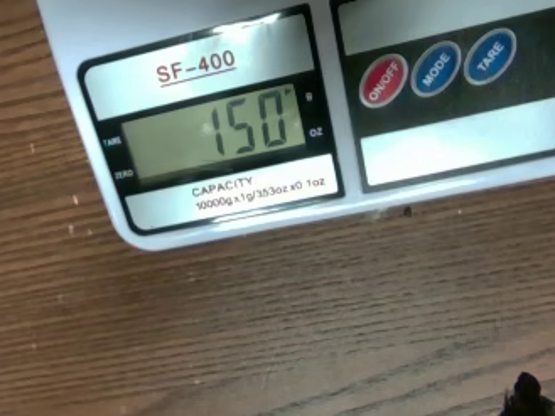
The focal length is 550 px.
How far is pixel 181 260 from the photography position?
0.19 meters

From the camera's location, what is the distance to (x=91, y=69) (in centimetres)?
15.5

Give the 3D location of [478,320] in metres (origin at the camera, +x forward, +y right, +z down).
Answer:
(0.191, 0.069, 0.039)

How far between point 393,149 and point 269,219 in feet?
0.14

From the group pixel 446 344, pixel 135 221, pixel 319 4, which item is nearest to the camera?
pixel 319 4

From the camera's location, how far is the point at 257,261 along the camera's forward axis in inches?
7.49

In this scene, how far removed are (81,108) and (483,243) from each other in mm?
135

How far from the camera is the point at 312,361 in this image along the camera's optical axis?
19.9 centimetres

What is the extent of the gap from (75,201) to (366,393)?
0.13m

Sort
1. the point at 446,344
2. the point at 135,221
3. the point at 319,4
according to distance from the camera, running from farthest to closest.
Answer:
the point at 446,344 → the point at 135,221 → the point at 319,4

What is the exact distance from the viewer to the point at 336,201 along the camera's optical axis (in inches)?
6.63

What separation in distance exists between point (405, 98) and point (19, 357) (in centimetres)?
16.9

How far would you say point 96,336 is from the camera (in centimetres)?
20.1

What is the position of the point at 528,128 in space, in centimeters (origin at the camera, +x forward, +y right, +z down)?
(15.9, 7.1, -2.2)

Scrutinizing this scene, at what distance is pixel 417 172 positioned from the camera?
0.540 ft

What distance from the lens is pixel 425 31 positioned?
0.15 metres

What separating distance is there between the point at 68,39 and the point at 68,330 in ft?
0.35

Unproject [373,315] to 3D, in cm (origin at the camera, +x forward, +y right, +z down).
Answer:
(19.3, 3.3, 3.8)

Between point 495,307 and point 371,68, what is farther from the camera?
point 495,307

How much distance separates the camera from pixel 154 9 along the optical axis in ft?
0.49

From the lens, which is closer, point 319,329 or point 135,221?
point 135,221

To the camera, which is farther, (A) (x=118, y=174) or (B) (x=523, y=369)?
(B) (x=523, y=369)
